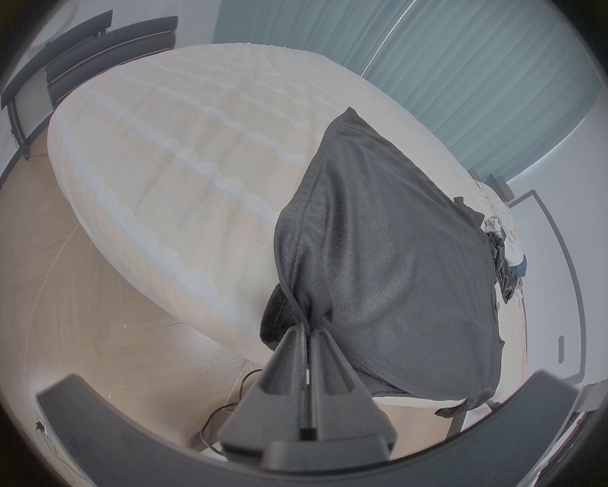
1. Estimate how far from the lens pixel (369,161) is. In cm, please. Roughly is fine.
23 centimetres
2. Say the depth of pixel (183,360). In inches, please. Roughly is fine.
14 inches
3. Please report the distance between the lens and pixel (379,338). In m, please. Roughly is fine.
0.13 metres
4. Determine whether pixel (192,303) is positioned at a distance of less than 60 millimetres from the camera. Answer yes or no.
No
